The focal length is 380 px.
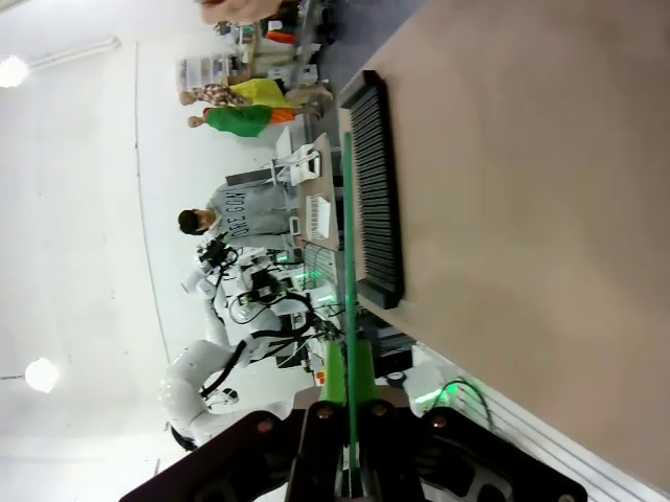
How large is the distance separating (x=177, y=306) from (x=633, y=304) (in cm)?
550.2

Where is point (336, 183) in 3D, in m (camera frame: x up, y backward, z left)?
(0.379, -1.843, 0.001)

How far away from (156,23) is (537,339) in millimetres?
5750

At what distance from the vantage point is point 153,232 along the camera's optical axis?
190.70 inches

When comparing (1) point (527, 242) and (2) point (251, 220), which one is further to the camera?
(2) point (251, 220)

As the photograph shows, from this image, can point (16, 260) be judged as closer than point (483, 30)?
No

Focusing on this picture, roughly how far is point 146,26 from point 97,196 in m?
2.501

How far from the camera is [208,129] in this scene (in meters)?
4.992

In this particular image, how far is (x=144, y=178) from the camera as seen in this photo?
470.7 cm

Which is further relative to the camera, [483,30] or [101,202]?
[101,202]

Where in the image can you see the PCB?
(347, 261)

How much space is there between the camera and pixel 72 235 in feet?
14.170

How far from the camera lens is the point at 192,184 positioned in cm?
499.8

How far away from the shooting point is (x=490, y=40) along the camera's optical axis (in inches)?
15.07

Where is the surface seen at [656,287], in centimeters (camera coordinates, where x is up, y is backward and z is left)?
(-2.3, -23.3, -26.8)

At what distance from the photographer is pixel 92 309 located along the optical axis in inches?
177.99

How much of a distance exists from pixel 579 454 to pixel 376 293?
521 millimetres

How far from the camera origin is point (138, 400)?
4.883 metres
